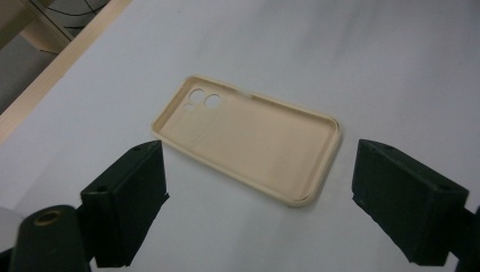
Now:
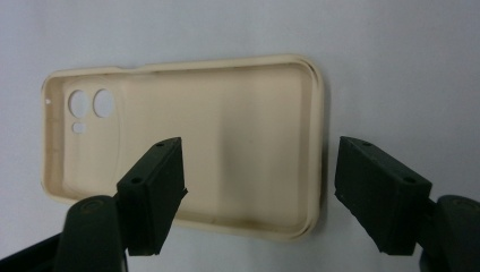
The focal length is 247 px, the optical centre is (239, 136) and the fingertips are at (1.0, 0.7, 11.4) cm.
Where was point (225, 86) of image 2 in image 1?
[288, 119]
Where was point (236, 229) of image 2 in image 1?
[258, 185]
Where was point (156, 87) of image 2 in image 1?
[248, 105]
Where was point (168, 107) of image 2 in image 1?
[250, 117]
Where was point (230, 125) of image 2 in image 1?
[281, 138]
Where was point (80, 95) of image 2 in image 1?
[200, 92]
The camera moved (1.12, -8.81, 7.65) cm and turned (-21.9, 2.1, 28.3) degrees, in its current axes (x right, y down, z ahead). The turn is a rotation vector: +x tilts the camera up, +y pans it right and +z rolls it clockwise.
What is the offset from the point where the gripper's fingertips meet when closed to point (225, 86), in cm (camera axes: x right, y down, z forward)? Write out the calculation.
In image 1: (288, 119)
Lens distortion: small
Without the rotation = (288, 119) rotated by (21.9, -2.1, -28.3) degrees = (244, -2)
Parallax in y = -2 − 86 = -88 px
Pixels from centre = -2 − 136 = -138 px
Depth = (focal length × move down − pixels from centre × move ahead) / parallax = (247 × (-8.81) − (-138) × 7.65) / (-88) = (-2176.07 − (-1055.7)) / (-88) = -1120.37 / (-88) = 12.7 cm
Right of the camera = (x − centre x) × depth / focal length = (225 − 239) × 12.7 / 247 = -0.7 cm
Down from the camera = (y − centre y) × depth / focal length = (86 − 136) × 12.7 / 247 = -2.6 cm
Offset = (right, down, depth) − fingertips = (-0.7, -2.6, 12.7) − (1.0, 0.7, 11.4) = (-1.7, -3.3, 1.3) cm
Between the fingers? no
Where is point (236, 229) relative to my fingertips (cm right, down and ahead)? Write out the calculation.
In image 1: (258, 185)
Lens distortion: small
Without the rotation = (258, 185) rotated by (21.9, -2.1, -28.3) degrees = (247, 80)
Parallax in y = 80 − 229 = -149 px
Pixels from centre = 80 − 136 = -56 px
Depth = (focal length × move down − pixels from centre × move ahead) / parallax = (247 × (-8.81) − (-56) × 7.65) / (-149) = (-2176.07 − (-428.4)) / (-149) = -1747.67 / (-149) = 11.7 cm
Right of the camera = (x − centre x) × depth / focal length = (236 − 239) × 11.7 / 247 = -0.1 cm
Down from the camera = (y − centre y) × depth / focal length = (229 − 136) × 11.7 / 247 = 4.4 cm
Offset = (right, down, depth) − fingertips = (-0.1, 4.4, 11.7) − (1.0, 0.7, 11.4) = (-1.1, 3.7, 0.3) cm
Between the fingers? no
